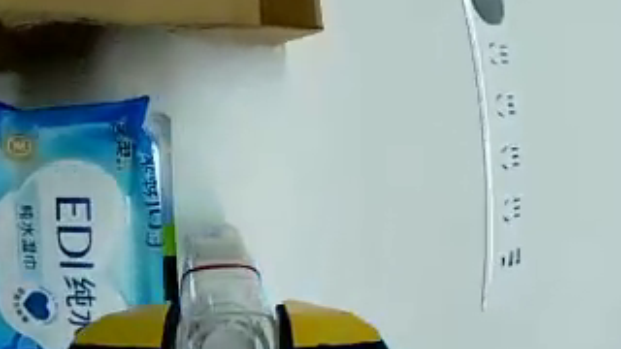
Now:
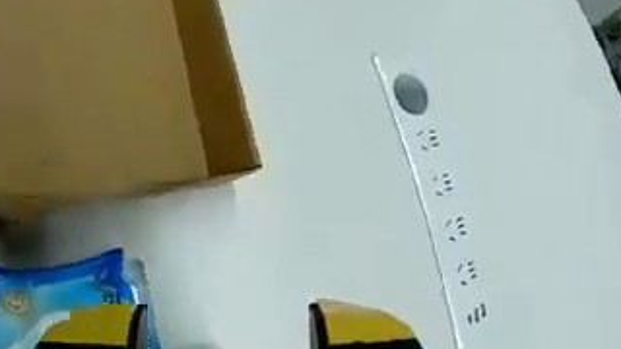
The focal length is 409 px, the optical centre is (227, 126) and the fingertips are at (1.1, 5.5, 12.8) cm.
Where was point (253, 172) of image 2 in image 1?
[311, 33]
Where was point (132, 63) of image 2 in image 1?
out of view
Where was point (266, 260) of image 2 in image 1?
[307, 141]
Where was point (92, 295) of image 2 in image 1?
[105, 147]
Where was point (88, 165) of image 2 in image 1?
out of view
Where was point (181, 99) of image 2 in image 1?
out of view
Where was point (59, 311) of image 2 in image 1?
[64, 162]
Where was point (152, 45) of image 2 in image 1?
out of view
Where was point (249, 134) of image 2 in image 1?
out of view
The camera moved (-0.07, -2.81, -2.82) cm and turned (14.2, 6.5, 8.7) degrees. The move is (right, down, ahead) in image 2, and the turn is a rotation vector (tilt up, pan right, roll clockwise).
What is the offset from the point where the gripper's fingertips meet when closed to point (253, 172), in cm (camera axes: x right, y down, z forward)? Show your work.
In image 1: (311, 33)
Lens distortion: too large to triangulate
Depth ≈ 24.5 cm
Right of the camera = (x − centre x) × depth / focal length = (253 − 227) × 24.5 / 409 = 1.6 cm
Down from the camera = (y − centre y) × depth / focal length = (172 − 126) × 24.5 / 409 = 2.8 cm
From the fingertips = (right, down, depth) − fingertips = (1.6, 2.8, 24.5) − (1.1, 5.5, 12.8) = (0.5, -2.7, 11.7) cm
Between the fingers? no
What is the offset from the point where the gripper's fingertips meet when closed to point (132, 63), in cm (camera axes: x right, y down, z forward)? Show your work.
In image 1: out of view, so can't triangulate
Depth ≈ 26.4 cm
Right of the camera ≈ -6.3 cm
Down from the camera ≈ -4.2 cm
From the fingertips = (right, down, depth) − fingertips = (-6.3, -4.2, 26.4) − (1.1, 5.5, 12.8) = (-7.4, -9.7, 13.6) cm
Between the fingers? no
